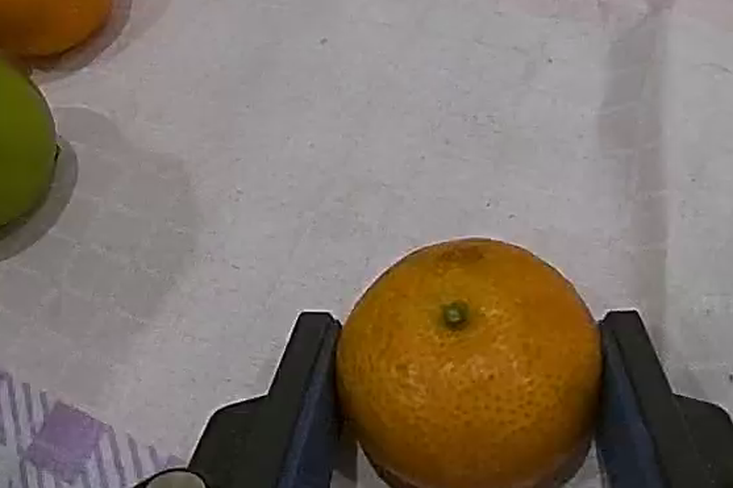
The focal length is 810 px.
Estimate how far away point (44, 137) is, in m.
0.143
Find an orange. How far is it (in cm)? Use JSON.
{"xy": [466, 349], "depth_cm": 10.1}
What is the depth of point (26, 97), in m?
0.141
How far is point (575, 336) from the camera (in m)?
0.106
